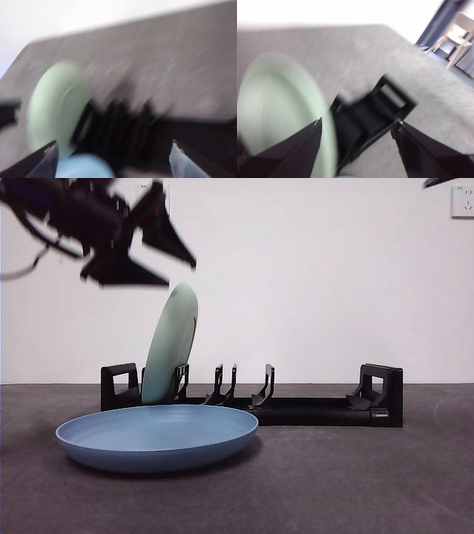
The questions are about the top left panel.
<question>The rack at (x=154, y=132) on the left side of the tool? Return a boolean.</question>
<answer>False</answer>
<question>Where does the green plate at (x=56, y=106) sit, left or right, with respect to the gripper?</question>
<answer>Left</answer>
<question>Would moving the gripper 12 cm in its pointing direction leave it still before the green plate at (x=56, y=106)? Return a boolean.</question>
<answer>True</answer>
